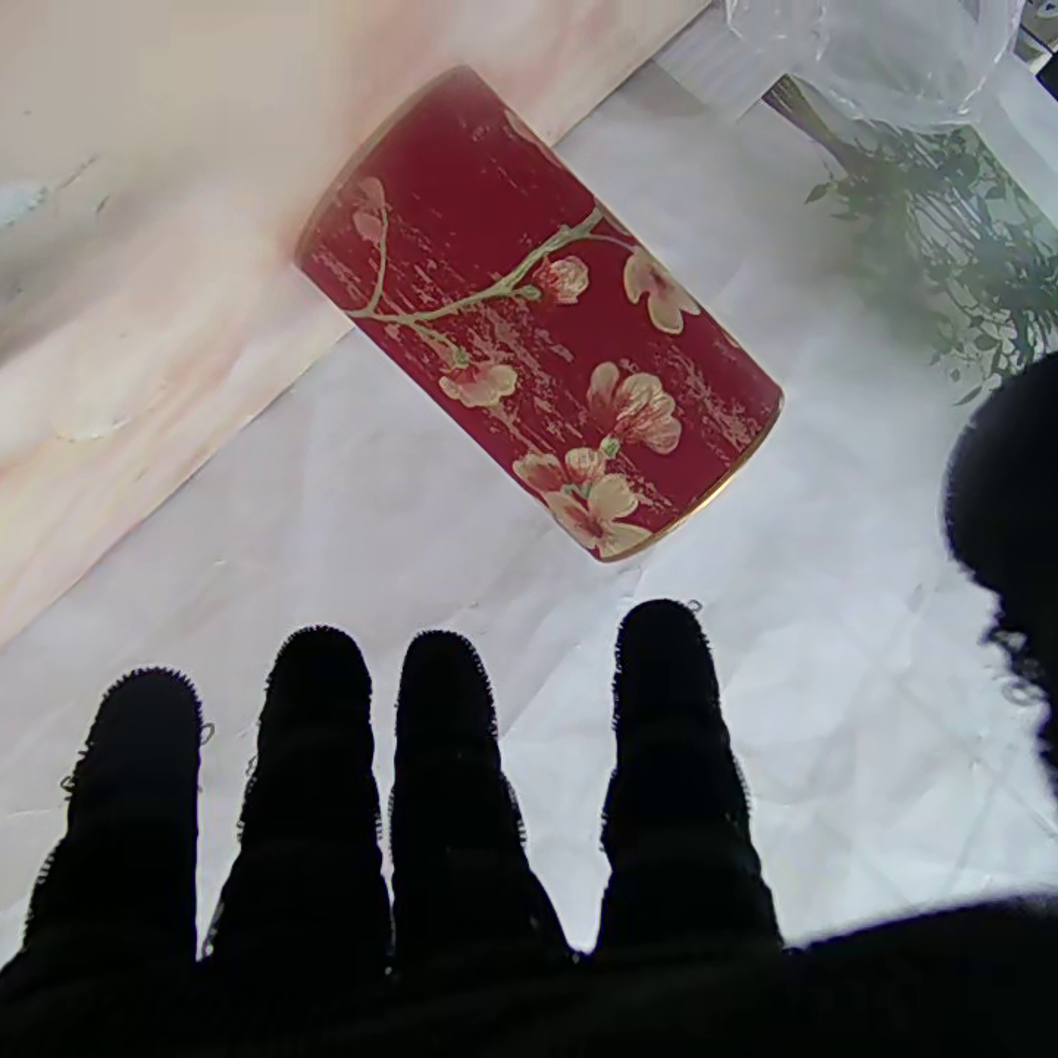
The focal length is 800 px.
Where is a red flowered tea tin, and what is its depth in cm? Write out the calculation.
Pixel: (466, 247)
Endpoints: (364, 147), (713, 496)
Span in pixels = sqrt((713 - 364)**2 + (496 - 147)**2) = 494 px
Physical span ~ 17.2 cm
Distance = focal length * physical span / span in pixels = 800 * 17.2 / 494 = 27.9 cm
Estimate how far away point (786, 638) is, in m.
0.57
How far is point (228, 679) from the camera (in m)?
0.45
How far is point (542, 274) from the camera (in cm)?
28.1
